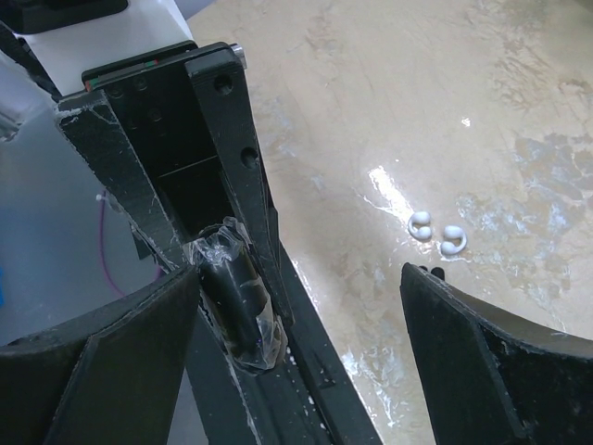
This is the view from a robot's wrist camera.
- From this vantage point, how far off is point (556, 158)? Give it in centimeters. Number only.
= 34.9
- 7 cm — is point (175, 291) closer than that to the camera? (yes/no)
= no
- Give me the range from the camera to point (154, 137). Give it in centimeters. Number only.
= 16.3
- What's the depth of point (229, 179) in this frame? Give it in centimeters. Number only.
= 16.0
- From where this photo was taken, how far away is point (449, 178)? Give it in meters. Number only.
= 0.374
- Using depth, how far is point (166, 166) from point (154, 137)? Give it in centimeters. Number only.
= 1.7
